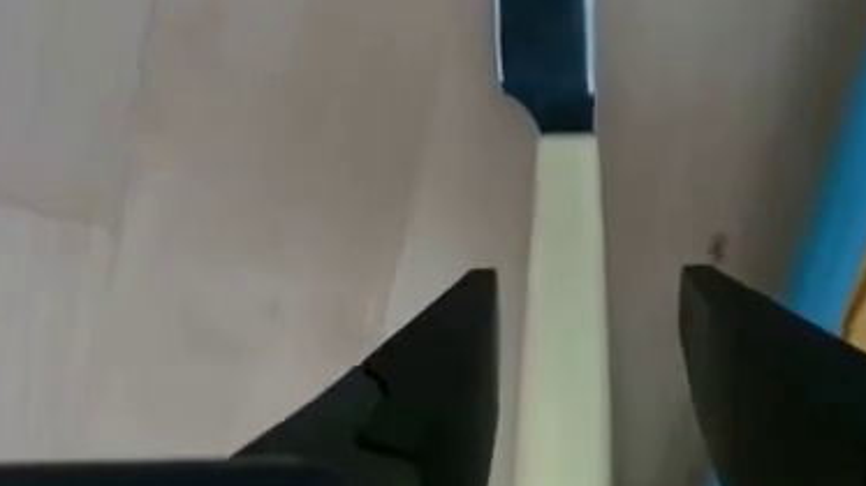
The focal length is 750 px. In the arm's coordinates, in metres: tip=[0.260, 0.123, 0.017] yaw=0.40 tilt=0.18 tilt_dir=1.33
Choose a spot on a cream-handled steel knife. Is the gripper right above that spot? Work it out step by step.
Cream-handled steel knife: pixel (554, 200)
Going straight down, the gripper lands at: (562, 253)
Gap right in the image ≈ -0.001 m
Gap up in the image ≈ 0.009 m
Image right, in the arm's axes = (cos(yaw), sin(yaw)) = (cos(0.40), sin(0.40)) = (0.921, 0.389)
Image up, in the arm's axes = (-sin(yaw), cos(yaw)) = (-0.389, 0.921)
Move = gap right × image right + gap up × image up = -0.001 × (0.921, 0.389) + 0.009 × (-0.389, 0.921) = (-0.004, 0.008) m
New position = tip + move = (0.260, 0.123) + (-0.004, 0.008) = (0.256, 0.131) m
Distance to move = √((-0.004)² + 0.008²) = 0.009 m
Lined up (within 0.02 m)? 0.009 < 0.02, so yes
